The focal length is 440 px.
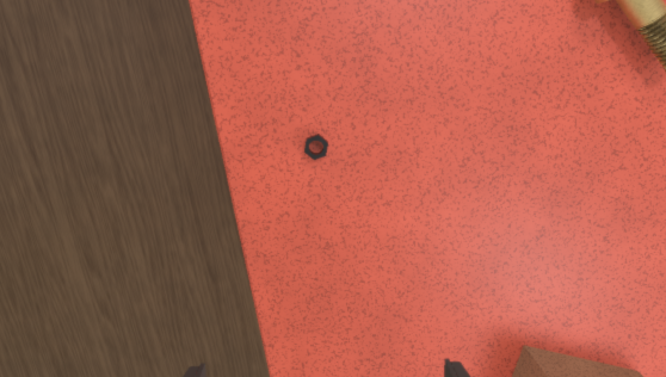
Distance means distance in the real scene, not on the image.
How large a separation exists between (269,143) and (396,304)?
0.160 metres

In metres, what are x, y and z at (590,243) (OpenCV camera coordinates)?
(0.196, 0.041, 0.340)

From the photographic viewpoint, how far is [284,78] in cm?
30.3

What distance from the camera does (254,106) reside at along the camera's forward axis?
308 mm

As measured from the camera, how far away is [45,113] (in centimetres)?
101.2

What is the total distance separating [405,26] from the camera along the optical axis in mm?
297

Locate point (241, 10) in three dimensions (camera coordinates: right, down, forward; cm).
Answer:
(-6.3, -12.3, 29.1)

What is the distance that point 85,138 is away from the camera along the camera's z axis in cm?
102.9

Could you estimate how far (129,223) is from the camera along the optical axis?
3.556 feet

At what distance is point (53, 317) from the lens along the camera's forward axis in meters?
1.142

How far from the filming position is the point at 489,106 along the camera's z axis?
31.2cm

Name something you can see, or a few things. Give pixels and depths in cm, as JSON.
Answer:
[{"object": "nut", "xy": [316, 154], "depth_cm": 31.0}, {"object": "bolt", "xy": [645, 7], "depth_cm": 27.2}]
